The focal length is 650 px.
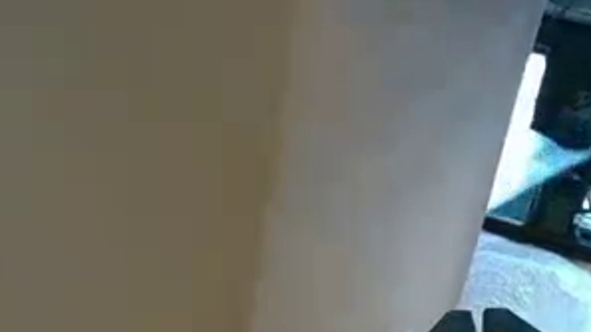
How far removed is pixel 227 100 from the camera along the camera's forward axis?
0.155 metres

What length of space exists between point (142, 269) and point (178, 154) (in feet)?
0.115

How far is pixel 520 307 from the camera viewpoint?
1.594 feet

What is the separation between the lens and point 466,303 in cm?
48.0

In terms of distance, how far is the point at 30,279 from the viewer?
0.201m

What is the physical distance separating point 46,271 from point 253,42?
97 millimetres

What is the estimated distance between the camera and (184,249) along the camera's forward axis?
170mm

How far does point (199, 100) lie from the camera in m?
0.158

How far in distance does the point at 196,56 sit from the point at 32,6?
0.049 meters

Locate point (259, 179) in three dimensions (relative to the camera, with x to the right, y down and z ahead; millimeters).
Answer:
(-8, 4, 156)

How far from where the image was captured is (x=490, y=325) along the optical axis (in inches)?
3.67

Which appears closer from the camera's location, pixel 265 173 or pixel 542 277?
pixel 265 173

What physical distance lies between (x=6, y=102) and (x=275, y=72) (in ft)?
0.266

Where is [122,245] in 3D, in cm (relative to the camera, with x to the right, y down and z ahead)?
(-4.4, 2.1, 17.9)

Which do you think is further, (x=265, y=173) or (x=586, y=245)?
(x=586, y=245)

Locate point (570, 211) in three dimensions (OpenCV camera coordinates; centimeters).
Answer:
(28.4, 4.6, 63.1)

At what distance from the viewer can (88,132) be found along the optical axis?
0.176 meters

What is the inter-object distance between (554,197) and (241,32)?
0.568m

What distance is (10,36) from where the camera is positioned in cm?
18.3

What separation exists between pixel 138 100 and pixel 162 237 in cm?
3.5
